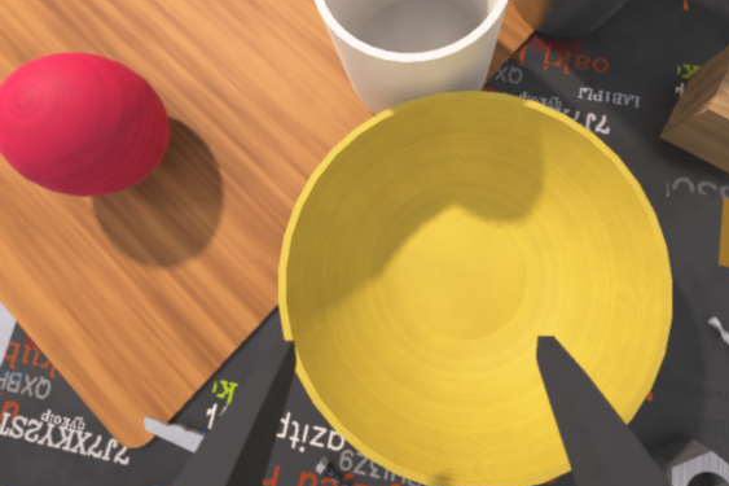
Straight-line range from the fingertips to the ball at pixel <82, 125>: 16.6 cm.
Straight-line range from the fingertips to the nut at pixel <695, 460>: 16.2 cm.
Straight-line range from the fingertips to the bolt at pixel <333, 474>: 13.7 cm.
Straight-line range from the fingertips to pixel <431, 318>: 10.5 cm.
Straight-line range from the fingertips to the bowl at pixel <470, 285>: 10.7 cm.
